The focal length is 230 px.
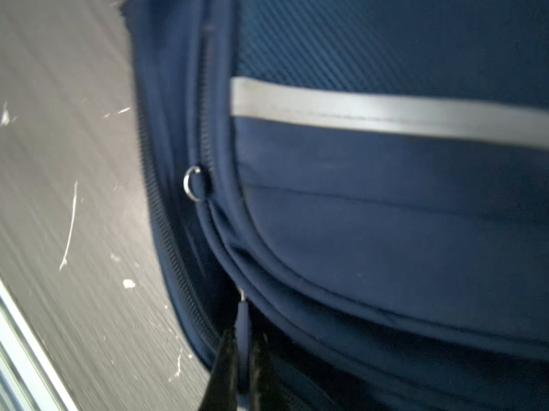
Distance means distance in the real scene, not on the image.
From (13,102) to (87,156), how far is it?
92mm

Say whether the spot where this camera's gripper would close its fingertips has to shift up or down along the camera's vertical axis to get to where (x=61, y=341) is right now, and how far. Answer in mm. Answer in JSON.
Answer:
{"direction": "down", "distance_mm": 72}

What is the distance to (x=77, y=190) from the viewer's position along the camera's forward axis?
0.604 feet

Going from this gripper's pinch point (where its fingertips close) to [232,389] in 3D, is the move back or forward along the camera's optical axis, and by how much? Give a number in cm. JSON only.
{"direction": "back", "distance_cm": 3.1}

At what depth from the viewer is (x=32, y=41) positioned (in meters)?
0.179

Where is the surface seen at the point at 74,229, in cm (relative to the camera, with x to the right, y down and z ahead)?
(-18.0, 2.1, 18.7)

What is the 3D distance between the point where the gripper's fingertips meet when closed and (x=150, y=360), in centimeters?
15.5

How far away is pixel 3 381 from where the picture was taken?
0.202 meters

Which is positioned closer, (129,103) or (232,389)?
(232,389)

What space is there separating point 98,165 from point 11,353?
20.8 cm

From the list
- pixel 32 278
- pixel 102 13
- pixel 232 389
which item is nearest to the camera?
pixel 232 389

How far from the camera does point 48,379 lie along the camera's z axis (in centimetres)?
19.8

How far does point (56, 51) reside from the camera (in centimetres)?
17.8

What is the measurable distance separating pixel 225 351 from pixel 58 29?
27.3 cm

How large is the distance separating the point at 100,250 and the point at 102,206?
3.7 centimetres

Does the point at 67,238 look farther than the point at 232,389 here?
Yes

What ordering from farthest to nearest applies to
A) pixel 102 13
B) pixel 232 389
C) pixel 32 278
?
1. pixel 32 278
2. pixel 102 13
3. pixel 232 389

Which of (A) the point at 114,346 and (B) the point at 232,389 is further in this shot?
(A) the point at 114,346

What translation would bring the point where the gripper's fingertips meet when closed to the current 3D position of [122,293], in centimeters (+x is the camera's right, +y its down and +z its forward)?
(-12.0, 2.1, 9.4)

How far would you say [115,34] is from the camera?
173 mm

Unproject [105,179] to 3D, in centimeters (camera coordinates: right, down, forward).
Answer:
(-14.6, -2.1, 18.1)

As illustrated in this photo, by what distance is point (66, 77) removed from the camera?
0.585 ft

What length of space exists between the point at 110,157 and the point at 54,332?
171 mm

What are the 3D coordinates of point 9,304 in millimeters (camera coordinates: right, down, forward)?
(-264, 93, 196)

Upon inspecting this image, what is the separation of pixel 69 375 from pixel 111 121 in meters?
0.229

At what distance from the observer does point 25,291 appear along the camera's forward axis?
0.195m

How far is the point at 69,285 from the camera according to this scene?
191 millimetres
